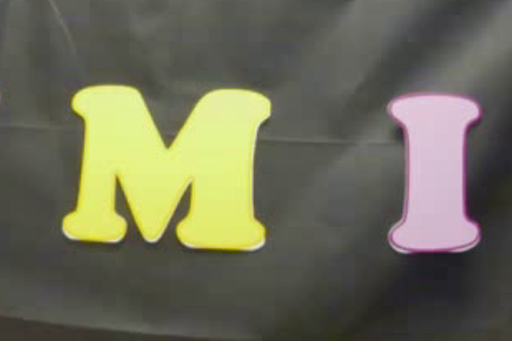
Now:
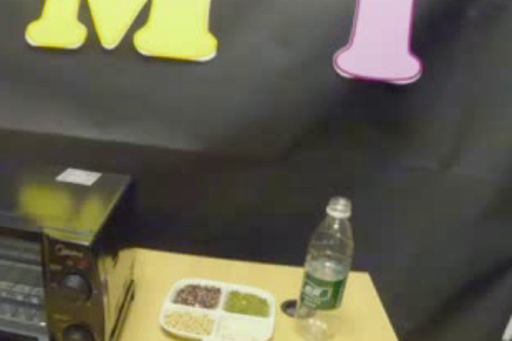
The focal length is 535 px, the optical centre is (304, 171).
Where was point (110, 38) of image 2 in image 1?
[151, 231]
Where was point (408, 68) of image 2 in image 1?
[466, 235]
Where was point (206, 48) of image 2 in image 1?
[254, 237]
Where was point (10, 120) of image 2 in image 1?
[57, 311]
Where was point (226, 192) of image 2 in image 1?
out of view
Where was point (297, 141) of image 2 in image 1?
[359, 319]
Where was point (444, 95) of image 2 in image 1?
[504, 251]
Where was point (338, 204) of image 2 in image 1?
out of view
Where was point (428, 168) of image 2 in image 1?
[497, 327]
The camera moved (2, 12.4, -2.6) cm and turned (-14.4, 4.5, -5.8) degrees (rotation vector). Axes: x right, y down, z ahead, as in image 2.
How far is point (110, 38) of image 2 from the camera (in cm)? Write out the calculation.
Same point in image 1: (151, 231)
Lens distortion: too large to triangulate
Depth ≈ 86.0 cm
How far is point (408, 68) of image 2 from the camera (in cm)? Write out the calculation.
Same point in image 1: (466, 235)
Lens distortion: too large to triangulate
Depth ≈ 92.7 cm
